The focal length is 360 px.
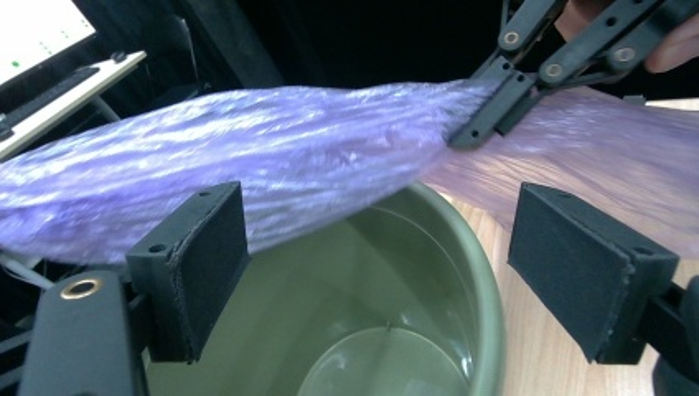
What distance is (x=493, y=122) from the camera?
0.478ft

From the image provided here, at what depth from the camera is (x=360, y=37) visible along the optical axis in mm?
1039

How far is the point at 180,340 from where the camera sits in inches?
2.59

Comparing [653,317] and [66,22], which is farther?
[66,22]

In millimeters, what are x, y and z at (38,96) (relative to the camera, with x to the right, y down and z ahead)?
(-1361, -445, 1555)

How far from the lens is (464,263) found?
16.7cm

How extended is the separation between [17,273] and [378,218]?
187.4 centimetres

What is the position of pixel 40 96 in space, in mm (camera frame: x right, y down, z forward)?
(-1269, -417, 1457)

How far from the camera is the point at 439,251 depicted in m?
0.21

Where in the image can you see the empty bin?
(388, 347)

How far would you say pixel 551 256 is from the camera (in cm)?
8.6

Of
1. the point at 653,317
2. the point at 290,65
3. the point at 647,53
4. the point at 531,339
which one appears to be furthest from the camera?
the point at 290,65

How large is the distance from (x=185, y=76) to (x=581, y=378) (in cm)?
225.9

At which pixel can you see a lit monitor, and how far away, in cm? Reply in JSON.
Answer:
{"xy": [38, 32], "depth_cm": 151.1}

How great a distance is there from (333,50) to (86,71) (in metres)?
1.16

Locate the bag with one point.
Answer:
(272, 165)

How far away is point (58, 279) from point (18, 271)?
0.27 meters

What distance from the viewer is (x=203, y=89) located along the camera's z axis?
1885mm

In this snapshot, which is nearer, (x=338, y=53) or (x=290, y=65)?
(x=338, y=53)

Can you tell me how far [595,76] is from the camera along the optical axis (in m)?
0.14
